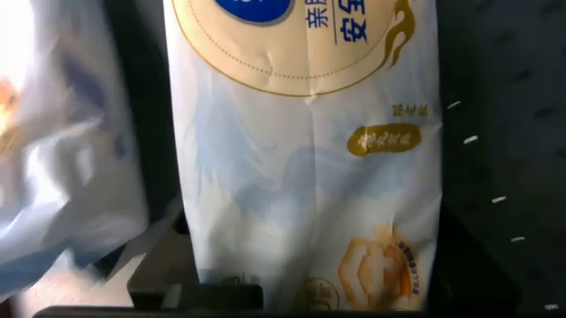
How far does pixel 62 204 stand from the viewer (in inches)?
3.49

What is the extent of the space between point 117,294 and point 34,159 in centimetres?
9.5

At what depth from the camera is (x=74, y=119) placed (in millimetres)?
98

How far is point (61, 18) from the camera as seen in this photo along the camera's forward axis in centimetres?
10.1

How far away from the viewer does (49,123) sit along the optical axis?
0.092 metres

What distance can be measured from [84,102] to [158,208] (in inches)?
2.77

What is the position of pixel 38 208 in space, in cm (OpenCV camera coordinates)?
(-7.2, 1.4, 8.5)

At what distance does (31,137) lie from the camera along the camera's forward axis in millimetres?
88

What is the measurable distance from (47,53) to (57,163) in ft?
0.126

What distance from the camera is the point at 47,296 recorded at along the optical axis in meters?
0.143

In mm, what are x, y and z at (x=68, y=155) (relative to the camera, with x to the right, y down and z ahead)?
(-68, -2, 93)

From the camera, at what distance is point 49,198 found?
8.7 centimetres

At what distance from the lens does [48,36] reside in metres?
0.097

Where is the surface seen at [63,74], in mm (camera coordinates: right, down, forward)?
(-74, -30, 98)

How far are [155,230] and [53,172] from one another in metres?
0.076

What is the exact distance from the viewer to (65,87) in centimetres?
9.7
